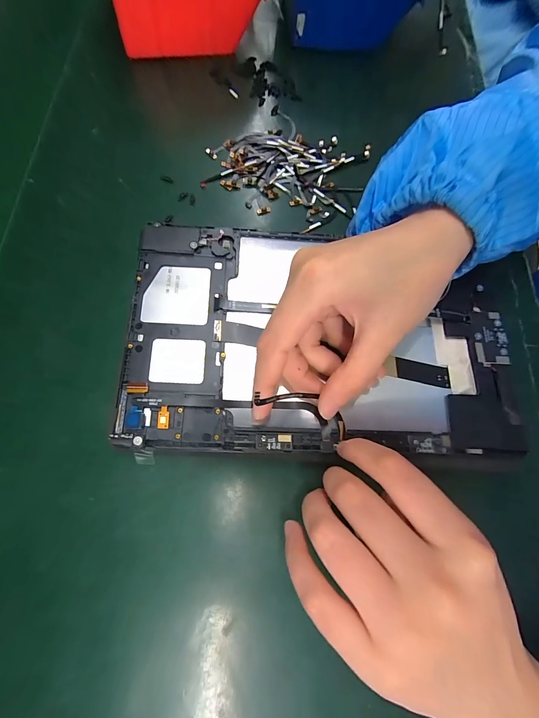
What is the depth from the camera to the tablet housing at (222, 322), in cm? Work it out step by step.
Opposite edges: (122, 353), (509, 351)
True size across the line of sight ≈ 25.1 cm
Apparent size = √((509 - 122)² + (353 - 351)²) = 387 px
Focal length ≈ 310 px
Distance = focal length × true size / apparent size = 310 × 25.1 / 387 = 20.1 cm
